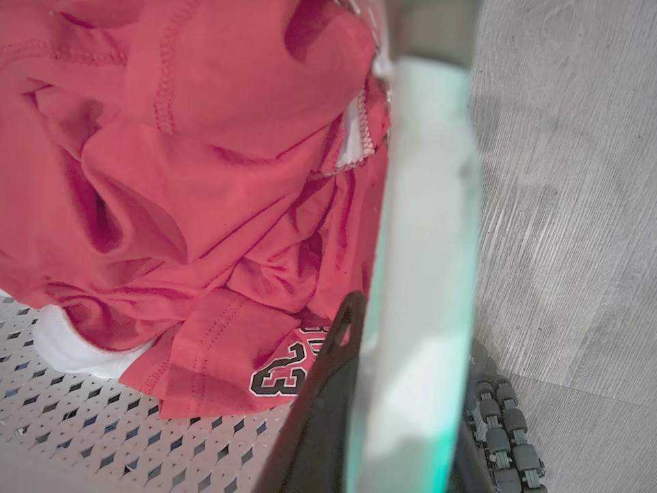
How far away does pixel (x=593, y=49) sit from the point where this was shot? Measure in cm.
Estimated at 32.1 centimetres.
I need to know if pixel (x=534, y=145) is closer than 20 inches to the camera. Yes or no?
Yes
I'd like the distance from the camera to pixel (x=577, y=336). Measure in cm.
Maybe 38.5 centimetres.
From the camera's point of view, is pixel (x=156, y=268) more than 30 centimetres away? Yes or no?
No
